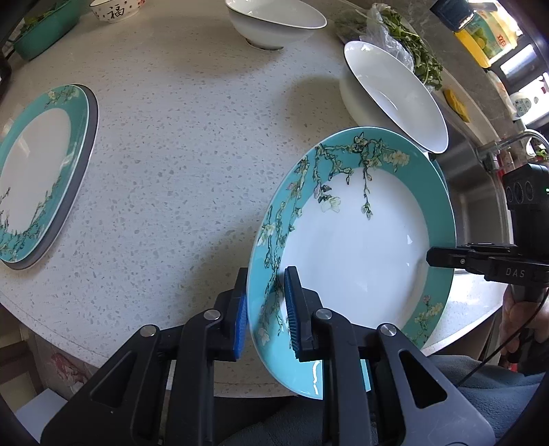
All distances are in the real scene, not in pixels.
- Between the spot at pixel (138, 321) and the spot at pixel (228, 185), how far is it?
- That's roughly 0.174 m.
- Depth of the spot at pixel (148, 101) from the viewer?
- About 0.214 m.
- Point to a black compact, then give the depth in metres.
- I can't tell, because I don't see any black compact.
- Distance of the speckled white stone counter at (189, 154) from the lens?
- It's about 0.215 m away.
